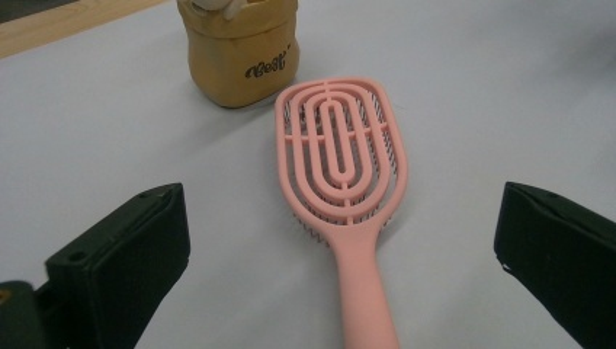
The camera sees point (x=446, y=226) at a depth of 0.198 m.
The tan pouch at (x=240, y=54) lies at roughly 0.206 m from the camera.
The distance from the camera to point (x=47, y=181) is 0.205 m.
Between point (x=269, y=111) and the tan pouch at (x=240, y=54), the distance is 0.051 m.
